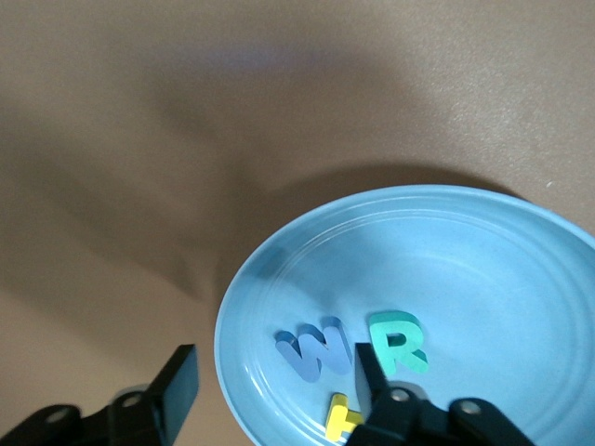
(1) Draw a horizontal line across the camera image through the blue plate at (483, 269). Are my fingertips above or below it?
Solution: below
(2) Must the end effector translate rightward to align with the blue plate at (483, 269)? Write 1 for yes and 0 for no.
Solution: 1
